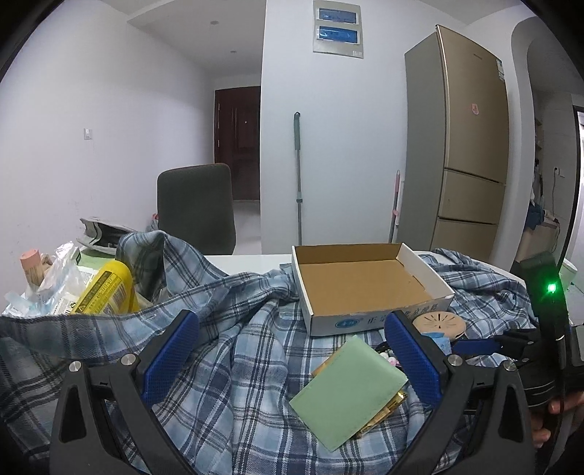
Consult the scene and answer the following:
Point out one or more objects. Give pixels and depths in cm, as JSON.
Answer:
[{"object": "cardboard tray", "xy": [369, 281], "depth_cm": 38.1}]

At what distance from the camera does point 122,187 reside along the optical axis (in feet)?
4.935

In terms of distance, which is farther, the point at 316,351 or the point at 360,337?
the point at 360,337

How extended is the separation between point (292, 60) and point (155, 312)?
1.487 metres

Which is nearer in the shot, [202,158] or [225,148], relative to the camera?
[202,158]

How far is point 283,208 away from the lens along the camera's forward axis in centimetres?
142.9

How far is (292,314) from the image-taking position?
0.313 m

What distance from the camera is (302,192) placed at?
1.386m

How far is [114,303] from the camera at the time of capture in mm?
165

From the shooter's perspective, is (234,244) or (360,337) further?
(234,244)

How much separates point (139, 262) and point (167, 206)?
76.4 centimetres

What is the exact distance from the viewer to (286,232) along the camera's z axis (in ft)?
4.901

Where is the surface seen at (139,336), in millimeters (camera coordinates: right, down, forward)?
(-133, 78, 151)

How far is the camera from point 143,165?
5.818 ft

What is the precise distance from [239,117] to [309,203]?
297.6 cm

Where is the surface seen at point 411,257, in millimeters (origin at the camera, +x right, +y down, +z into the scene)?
(239, 21, 405)

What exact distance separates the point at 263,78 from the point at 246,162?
107.31 inches

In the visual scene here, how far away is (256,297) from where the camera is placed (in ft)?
0.952
